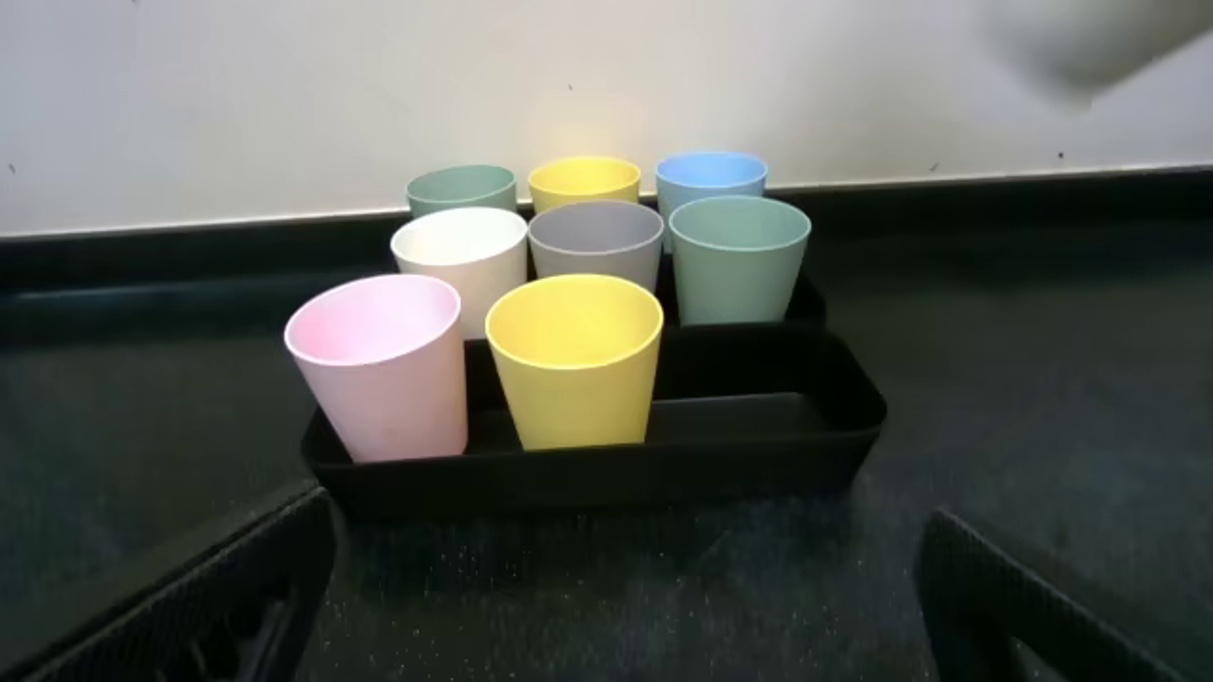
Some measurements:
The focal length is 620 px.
- If the arm on the image's right takes whichever of the two is further right, which does it take, the pale pink cup at pixel (372,332) or the yellow cup at pixel (575,323)?
= the yellow cup
- Which side of the image, left or right, is nearer to the pale pink cup at pixel (372,332)?
= left
